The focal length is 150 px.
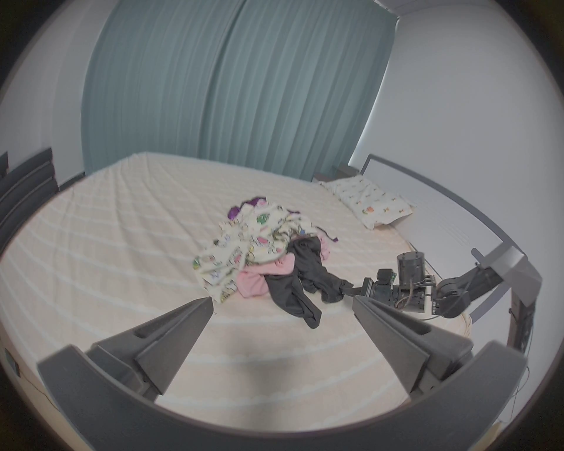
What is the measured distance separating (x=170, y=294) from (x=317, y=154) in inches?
68.11

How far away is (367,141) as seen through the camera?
1336 mm

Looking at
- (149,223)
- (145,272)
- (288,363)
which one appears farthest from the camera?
(149,223)

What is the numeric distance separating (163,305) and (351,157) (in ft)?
6.41

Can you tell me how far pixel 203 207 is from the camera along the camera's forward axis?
1.801 ft

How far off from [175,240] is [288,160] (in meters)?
1.43

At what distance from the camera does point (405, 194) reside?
0.90m

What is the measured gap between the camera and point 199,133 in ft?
3.83

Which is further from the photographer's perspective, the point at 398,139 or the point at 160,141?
the point at 160,141

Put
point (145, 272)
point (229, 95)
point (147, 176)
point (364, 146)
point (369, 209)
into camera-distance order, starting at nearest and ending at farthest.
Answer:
1. point (145, 272)
2. point (147, 176)
3. point (369, 209)
4. point (229, 95)
5. point (364, 146)

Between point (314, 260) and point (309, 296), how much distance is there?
0.11 metres

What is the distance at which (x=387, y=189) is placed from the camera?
41.69 inches

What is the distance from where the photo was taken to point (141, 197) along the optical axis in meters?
0.47

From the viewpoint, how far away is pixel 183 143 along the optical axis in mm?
1194

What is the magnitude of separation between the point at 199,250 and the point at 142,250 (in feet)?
0.52

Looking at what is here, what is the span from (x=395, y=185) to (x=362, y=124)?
2.943ft

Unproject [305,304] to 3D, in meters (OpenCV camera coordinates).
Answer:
(0.053, 0.176, 0.316)

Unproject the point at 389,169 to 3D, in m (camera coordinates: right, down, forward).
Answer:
(0.893, -0.466, 1.057)

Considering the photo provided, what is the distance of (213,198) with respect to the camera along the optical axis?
625 millimetres

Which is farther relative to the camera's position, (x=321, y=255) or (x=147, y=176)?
(x=147, y=176)

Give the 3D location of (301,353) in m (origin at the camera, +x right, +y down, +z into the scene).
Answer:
(0.041, 0.256, 0.246)

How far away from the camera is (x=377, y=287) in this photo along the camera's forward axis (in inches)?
11.31

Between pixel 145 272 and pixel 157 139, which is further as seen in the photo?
pixel 157 139
